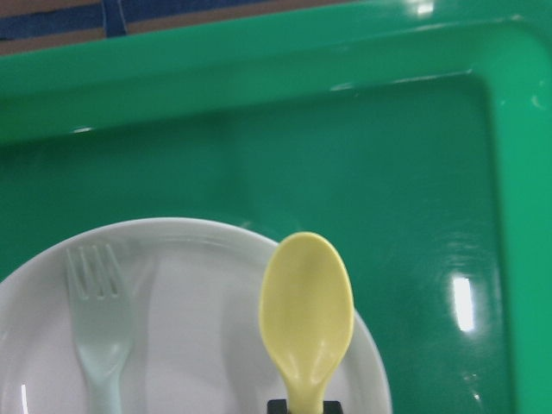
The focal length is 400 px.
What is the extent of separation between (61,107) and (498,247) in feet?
0.666

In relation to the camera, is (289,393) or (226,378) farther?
(226,378)

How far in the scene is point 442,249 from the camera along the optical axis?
183 millimetres

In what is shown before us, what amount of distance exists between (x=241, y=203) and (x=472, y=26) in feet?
0.406

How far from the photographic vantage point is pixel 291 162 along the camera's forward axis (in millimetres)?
178

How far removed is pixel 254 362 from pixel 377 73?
13.8cm

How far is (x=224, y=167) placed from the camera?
0.583 ft

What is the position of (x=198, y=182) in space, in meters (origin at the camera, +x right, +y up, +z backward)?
(-0.034, 0.012, -0.178)

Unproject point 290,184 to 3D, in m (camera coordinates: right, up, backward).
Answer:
(0.006, 0.011, -0.179)

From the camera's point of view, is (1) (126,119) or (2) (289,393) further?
(1) (126,119)

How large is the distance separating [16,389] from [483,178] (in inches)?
8.92

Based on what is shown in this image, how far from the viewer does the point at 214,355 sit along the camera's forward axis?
0.584 ft

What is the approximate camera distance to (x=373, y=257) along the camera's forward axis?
182 millimetres

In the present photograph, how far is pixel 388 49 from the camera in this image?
0.170m

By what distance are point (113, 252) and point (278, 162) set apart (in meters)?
0.080

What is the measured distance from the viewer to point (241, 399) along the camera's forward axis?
17.8 cm

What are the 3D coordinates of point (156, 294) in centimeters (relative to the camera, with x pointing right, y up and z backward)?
(-5.2, -3.7, -17.5)

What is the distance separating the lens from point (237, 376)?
17.8 cm

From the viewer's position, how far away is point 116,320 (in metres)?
0.174

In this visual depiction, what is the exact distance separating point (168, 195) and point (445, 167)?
0.409 feet
